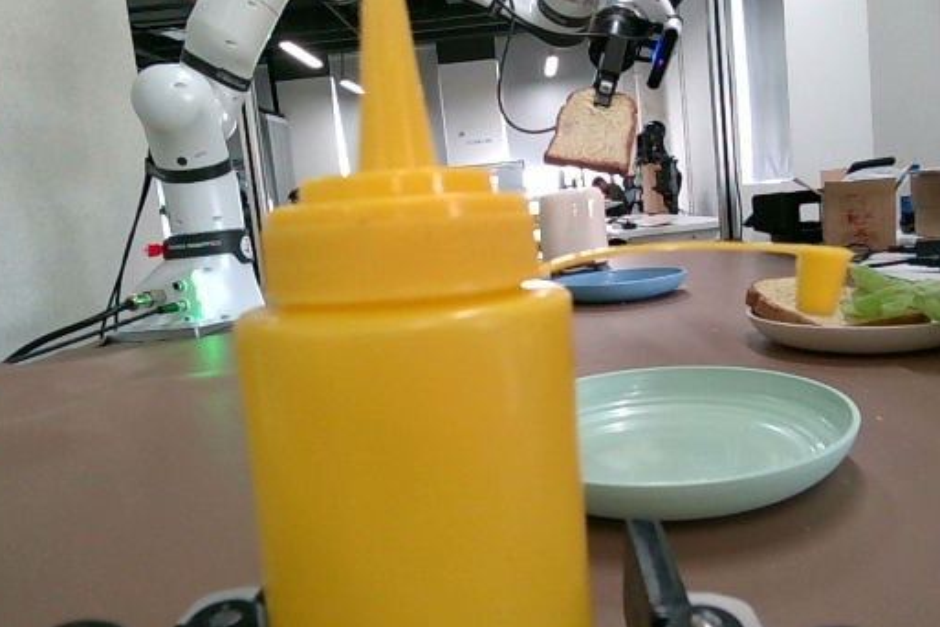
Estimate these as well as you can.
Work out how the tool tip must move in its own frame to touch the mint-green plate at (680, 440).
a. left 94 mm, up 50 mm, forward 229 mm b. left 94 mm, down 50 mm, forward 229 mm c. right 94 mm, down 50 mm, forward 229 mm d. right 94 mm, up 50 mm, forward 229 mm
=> c.
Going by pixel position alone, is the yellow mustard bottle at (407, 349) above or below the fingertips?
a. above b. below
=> a.
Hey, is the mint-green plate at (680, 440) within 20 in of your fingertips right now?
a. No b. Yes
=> b.
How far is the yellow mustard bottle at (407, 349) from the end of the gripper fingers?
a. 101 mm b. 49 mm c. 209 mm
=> a.
